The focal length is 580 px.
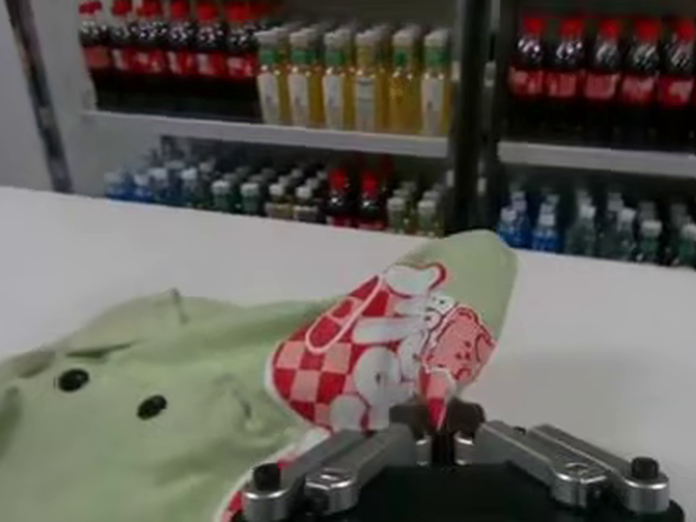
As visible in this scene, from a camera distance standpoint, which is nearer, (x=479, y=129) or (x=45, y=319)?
(x=45, y=319)

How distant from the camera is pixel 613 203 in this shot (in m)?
1.187

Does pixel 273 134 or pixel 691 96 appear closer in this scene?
pixel 691 96

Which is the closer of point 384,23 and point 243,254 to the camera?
point 243,254

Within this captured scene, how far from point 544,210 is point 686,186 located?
36.6cm

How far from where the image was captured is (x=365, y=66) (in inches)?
47.89

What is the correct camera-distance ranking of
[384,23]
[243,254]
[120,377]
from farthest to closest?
[384,23]
[243,254]
[120,377]

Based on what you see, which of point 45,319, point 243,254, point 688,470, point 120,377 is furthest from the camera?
point 243,254

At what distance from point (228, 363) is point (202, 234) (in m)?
0.222

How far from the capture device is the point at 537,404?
314mm

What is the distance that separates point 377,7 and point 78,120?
2.515ft

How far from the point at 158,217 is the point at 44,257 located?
10.9cm

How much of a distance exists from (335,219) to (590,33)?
661 millimetres

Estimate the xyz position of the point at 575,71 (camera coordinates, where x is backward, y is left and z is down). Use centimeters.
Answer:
(-108.6, -44.2, -36.8)

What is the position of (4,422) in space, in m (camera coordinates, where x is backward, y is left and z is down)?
(-0.322, 0.179, 0.085)

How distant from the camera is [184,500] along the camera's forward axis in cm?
26.4

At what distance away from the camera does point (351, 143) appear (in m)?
1.253

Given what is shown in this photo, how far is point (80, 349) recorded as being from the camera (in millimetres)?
377

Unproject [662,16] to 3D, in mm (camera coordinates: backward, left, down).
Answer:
(-1226, -702, -549)

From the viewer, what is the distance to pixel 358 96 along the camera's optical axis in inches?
48.56

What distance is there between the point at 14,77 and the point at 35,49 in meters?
1.013

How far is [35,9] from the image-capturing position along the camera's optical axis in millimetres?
1457

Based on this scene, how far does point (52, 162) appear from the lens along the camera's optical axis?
1.441 meters
